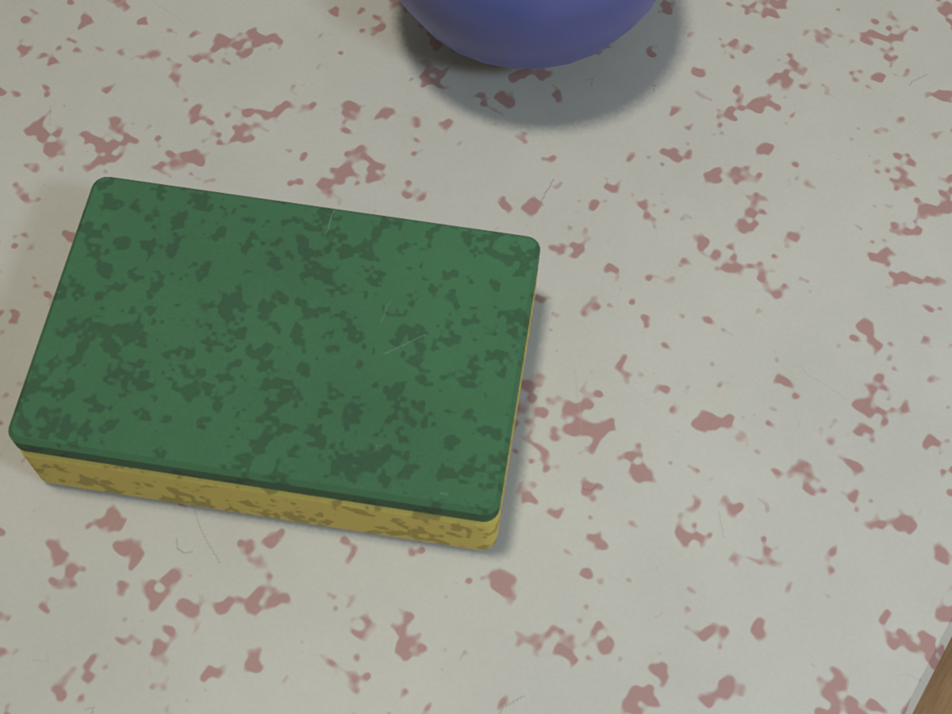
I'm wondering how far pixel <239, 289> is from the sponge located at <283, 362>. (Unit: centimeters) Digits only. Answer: 1.9
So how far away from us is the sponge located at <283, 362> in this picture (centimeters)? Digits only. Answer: 26.6
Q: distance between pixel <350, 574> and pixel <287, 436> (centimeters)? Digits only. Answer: 3.4
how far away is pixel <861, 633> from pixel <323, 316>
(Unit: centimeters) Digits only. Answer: 12.7
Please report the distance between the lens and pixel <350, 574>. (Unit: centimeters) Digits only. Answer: 27.2
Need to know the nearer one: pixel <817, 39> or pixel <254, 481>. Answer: pixel <254, 481>
